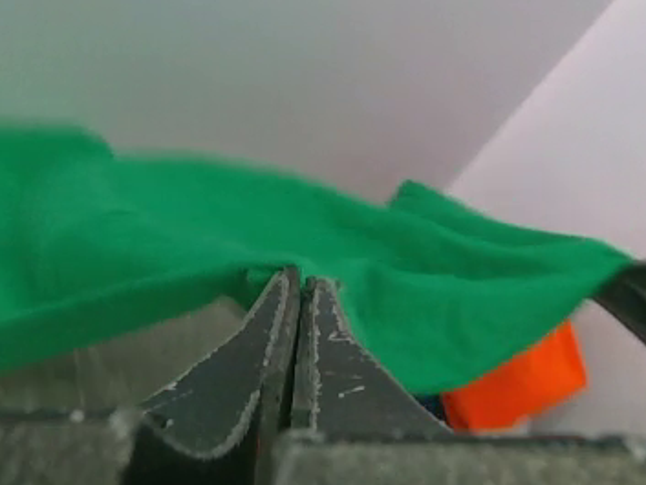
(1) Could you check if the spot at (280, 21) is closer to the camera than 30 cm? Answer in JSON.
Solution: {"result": false}
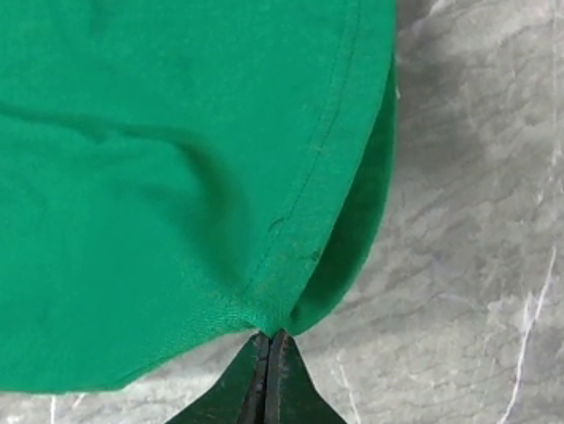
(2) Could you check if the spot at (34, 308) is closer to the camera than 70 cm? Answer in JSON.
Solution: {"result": true}
